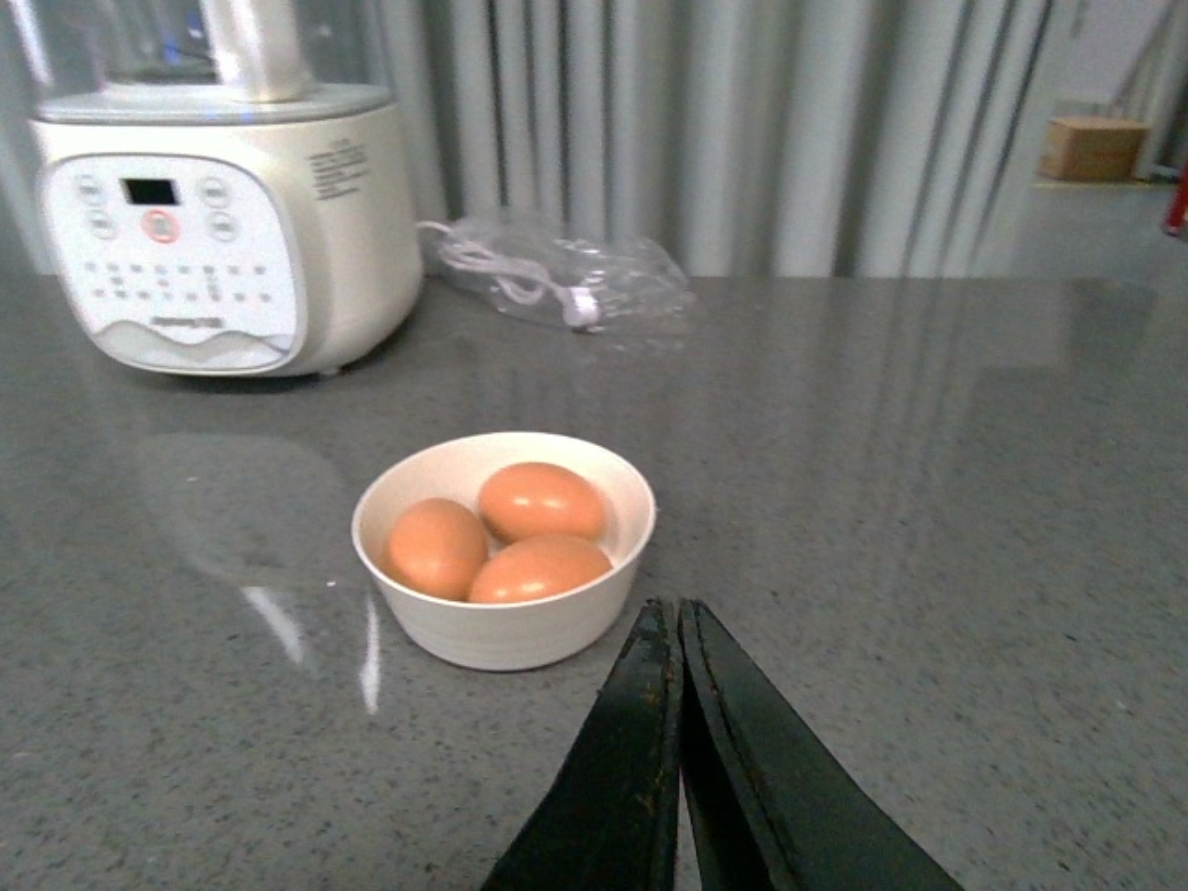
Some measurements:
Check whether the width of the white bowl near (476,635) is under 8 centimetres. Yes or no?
No
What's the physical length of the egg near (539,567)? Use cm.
5.0 centimetres or so.
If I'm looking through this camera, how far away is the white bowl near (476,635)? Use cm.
Estimated at 26.1 centimetres.
